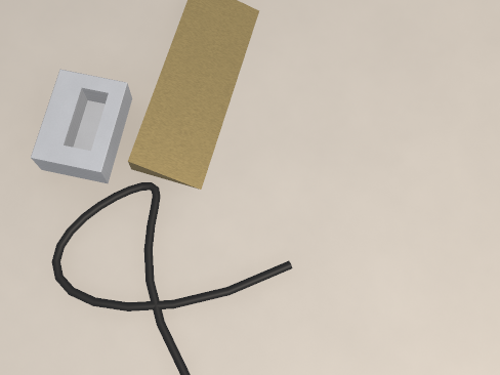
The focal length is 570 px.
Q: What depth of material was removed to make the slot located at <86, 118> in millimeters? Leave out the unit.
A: 19
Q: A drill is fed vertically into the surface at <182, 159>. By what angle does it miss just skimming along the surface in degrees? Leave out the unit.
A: 72
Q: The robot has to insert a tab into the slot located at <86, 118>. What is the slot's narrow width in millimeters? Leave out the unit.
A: 19
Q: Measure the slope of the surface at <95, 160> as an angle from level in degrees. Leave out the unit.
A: 0
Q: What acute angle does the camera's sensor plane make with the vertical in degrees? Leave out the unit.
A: 72
